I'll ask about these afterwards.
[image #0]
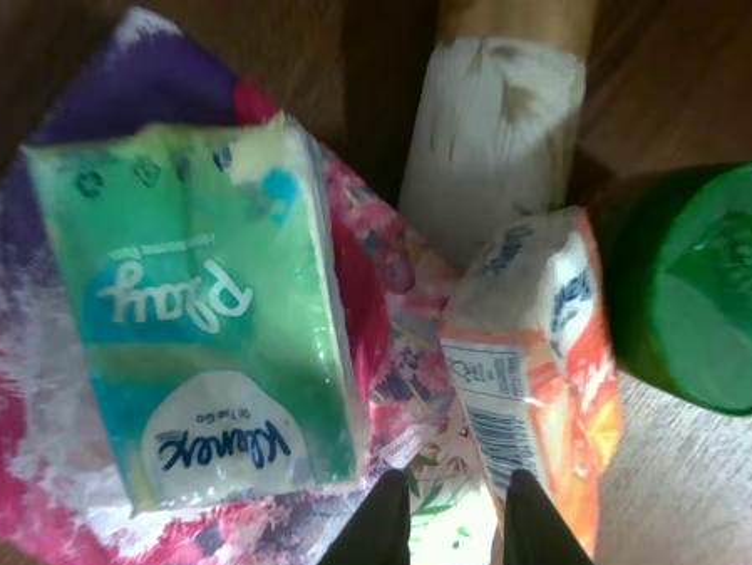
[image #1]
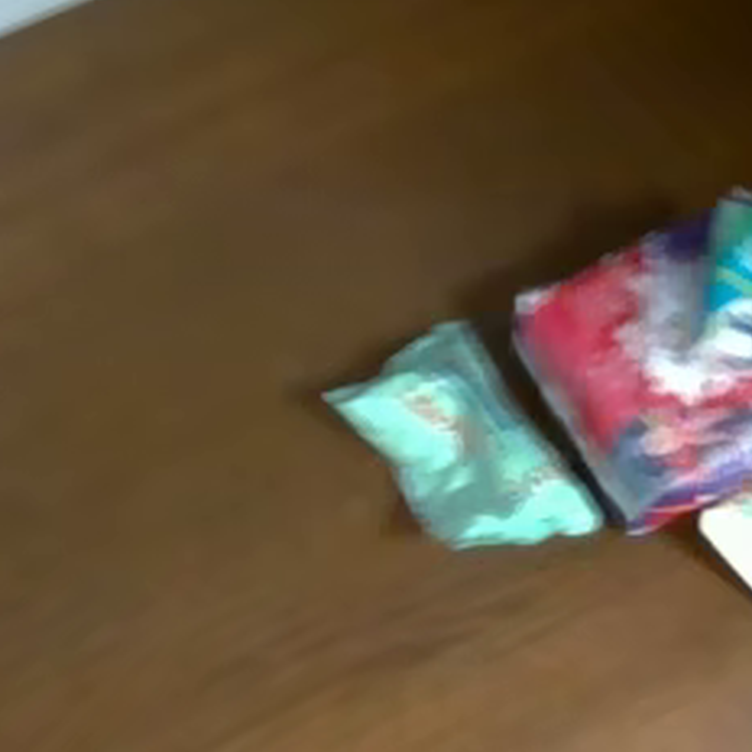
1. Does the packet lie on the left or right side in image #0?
left
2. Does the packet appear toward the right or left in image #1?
right
